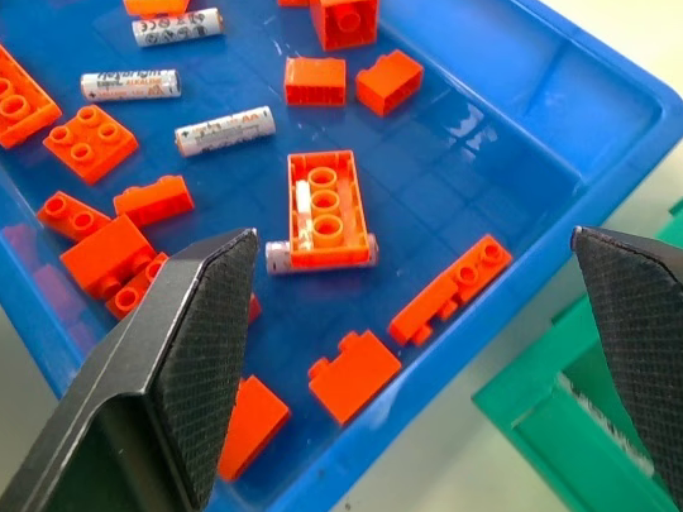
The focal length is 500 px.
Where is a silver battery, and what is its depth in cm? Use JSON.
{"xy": [170, 29], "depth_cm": 26.8}
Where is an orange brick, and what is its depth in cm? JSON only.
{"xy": [91, 143], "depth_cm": 22.8}
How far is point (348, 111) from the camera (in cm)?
25.5
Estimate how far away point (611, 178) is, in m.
0.177
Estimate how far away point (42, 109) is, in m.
0.232
